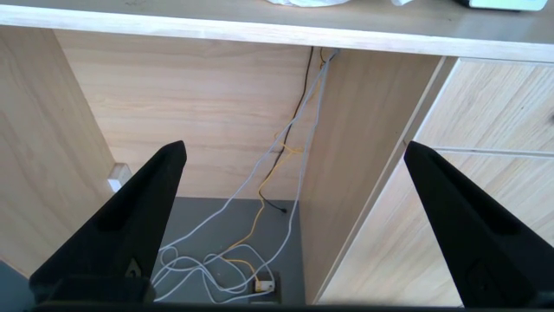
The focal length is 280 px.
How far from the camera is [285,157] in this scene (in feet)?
3.663

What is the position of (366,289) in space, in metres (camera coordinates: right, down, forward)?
(0.239, 0.340, 0.776)

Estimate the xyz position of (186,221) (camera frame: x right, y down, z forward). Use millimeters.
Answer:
(-385, 251, 1233)

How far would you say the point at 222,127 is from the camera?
1.022 meters

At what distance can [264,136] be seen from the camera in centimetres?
105.0

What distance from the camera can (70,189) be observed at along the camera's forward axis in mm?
889

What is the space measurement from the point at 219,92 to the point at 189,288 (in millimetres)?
716

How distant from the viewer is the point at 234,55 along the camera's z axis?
830mm

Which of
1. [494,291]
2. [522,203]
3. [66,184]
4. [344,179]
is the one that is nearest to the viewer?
[494,291]

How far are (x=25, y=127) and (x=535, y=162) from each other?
1.026 m

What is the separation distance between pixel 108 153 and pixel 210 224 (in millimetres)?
480

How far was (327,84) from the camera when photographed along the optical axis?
0.821 meters

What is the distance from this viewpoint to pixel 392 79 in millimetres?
444

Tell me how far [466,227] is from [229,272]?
1.118 meters

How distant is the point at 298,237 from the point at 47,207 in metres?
0.849

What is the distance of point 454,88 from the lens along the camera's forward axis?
0.996 ft

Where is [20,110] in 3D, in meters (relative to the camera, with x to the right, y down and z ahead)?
(-0.620, -0.126, 0.699)

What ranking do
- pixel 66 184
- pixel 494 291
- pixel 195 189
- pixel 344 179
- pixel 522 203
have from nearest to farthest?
pixel 494 291 → pixel 522 203 → pixel 344 179 → pixel 66 184 → pixel 195 189

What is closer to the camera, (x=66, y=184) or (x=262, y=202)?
(x=66, y=184)

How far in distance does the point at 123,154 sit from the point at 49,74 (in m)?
0.402

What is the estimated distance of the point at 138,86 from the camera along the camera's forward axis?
2.966 feet

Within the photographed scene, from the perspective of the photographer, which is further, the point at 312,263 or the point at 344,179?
the point at 312,263

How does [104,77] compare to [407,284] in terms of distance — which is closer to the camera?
[407,284]
